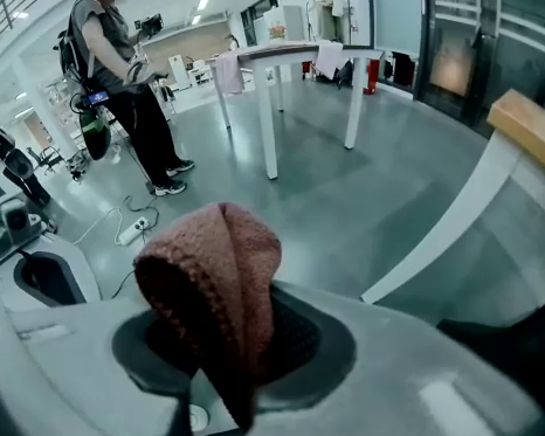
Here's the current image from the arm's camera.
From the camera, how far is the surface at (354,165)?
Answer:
I'd say 1163mm.
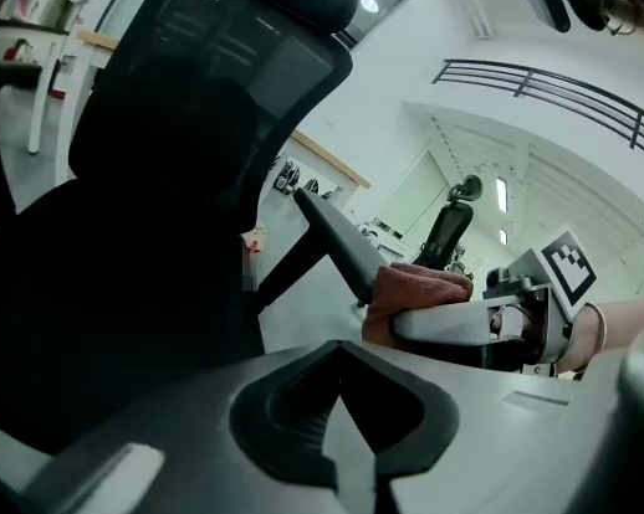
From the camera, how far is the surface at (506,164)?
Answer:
I'd say 1960mm.
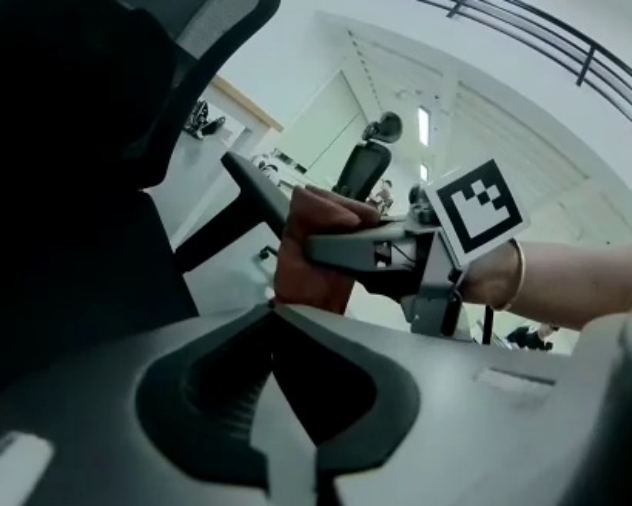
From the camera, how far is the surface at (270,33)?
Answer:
I'd say 1987mm.
